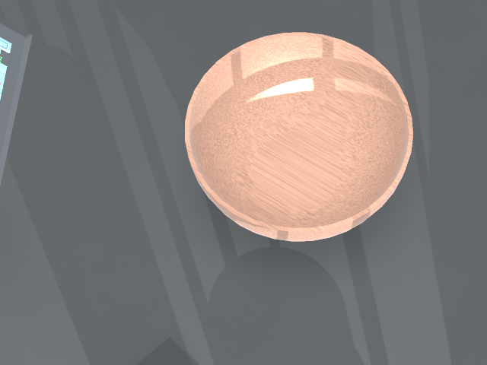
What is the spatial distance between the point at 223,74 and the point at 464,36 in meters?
0.20

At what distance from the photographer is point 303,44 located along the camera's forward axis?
1176 millimetres

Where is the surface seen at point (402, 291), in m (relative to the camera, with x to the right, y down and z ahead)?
(0.112, 0.077, 1.149)

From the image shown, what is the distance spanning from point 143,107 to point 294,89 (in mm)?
115

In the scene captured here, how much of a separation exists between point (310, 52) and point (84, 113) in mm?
175

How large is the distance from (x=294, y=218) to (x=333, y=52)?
0.404 feet

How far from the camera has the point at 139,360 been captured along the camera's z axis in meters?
1.13

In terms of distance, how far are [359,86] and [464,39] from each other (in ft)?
0.36

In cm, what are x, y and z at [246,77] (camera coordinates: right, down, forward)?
(0.2, -7.7, 118.6)

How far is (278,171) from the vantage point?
118.8 cm

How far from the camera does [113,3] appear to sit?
1.26 metres

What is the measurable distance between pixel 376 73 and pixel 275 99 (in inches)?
3.24

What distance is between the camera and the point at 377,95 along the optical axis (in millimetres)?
1175

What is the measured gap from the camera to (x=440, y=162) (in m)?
1.20

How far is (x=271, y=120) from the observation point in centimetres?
120.4

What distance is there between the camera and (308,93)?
3.941ft

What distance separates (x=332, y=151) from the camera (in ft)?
3.92

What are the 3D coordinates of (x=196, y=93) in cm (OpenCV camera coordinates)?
(-3.3, -6.2, 114.7)
